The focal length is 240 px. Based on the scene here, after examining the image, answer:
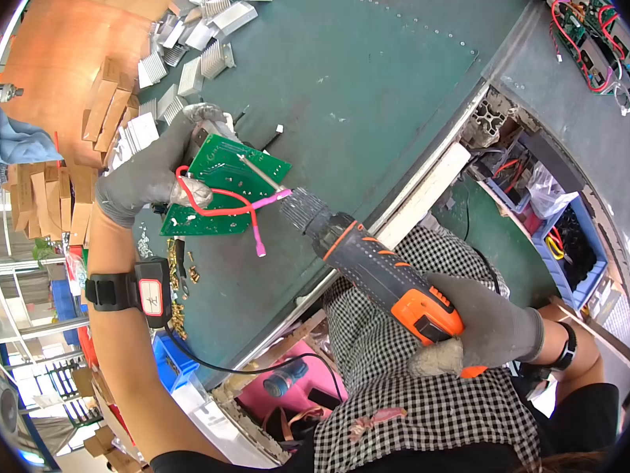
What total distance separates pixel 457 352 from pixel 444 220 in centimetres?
87.5

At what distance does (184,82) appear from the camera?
35.9 cm

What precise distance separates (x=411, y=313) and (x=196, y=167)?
8.32 inches

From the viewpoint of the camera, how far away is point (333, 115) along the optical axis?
27.5cm

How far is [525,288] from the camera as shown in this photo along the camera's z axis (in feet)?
2.317

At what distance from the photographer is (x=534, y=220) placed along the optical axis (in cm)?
47.0

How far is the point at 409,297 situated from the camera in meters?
0.159

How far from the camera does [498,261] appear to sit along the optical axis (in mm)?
792

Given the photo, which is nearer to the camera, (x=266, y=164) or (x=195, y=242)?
(x=266, y=164)

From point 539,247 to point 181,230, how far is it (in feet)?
2.509

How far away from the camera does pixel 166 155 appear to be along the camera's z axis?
0.629 ft

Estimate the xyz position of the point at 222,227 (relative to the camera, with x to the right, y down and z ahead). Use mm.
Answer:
(-119, -10, 295)

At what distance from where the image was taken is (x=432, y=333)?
14.5cm

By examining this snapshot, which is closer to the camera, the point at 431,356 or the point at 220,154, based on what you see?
the point at 431,356

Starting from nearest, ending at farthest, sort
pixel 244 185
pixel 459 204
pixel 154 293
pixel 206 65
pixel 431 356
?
pixel 431 356 → pixel 154 293 → pixel 244 185 → pixel 206 65 → pixel 459 204

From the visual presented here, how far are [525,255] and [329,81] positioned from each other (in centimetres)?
100.5

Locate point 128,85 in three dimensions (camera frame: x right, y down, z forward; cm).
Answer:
(-53.7, -42.5, 43.6)

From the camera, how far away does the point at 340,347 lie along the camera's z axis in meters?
0.474

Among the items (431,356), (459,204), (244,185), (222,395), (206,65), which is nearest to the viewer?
(431,356)

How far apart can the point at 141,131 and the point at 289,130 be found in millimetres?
357

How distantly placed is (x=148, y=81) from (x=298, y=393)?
112.7 cm

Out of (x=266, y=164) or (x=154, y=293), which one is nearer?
(x=154, y=293)

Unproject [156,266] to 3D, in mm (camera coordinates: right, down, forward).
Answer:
(-148, 29, 190)
